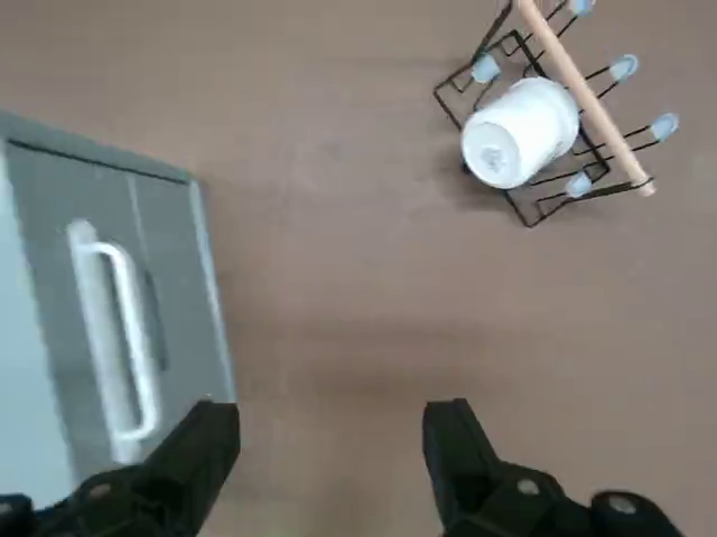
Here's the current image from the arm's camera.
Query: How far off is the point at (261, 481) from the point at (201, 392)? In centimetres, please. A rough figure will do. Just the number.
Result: 20
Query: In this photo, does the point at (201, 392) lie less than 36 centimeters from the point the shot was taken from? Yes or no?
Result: no
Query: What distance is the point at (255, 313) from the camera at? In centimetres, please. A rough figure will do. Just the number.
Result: 62
